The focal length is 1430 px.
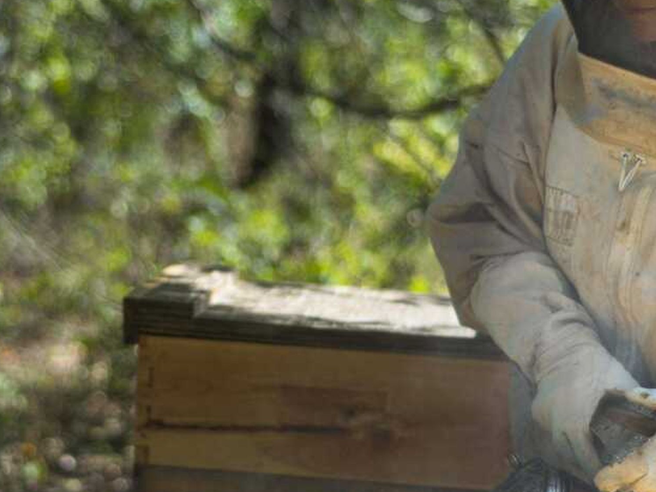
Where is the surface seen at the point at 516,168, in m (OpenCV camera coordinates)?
(0.35, -0.14, 2.71)

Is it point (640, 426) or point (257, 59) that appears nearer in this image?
point (640, 426)

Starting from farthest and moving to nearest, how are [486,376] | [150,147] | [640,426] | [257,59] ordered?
[150,147] > [257,59] > [486,376] > [640,426]

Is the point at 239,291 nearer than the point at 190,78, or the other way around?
the point at 239,291

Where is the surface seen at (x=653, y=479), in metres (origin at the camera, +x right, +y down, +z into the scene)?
(0.51, 0.37, 2.27)

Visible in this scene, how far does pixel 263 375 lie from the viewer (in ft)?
10.1

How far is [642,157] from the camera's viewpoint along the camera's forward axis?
248cm

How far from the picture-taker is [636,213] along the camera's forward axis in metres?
2.50

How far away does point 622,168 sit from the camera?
2.51 m

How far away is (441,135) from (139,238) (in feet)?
6.76

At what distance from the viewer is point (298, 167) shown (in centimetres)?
1059

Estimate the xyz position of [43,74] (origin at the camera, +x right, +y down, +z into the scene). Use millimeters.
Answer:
(-1581, -955, 7878)

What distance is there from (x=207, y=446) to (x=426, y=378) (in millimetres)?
493

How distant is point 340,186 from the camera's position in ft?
31.1

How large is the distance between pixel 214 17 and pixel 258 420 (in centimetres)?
633

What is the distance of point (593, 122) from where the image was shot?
2504 mm

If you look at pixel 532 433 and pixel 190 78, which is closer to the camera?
pixel 532 433

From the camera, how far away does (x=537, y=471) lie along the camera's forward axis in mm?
2378

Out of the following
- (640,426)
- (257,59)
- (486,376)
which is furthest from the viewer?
(257,59)

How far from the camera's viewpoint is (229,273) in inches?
140

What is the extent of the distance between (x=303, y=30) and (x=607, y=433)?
8.09 m

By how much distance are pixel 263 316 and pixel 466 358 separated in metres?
0.45

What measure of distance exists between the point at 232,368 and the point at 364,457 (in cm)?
34
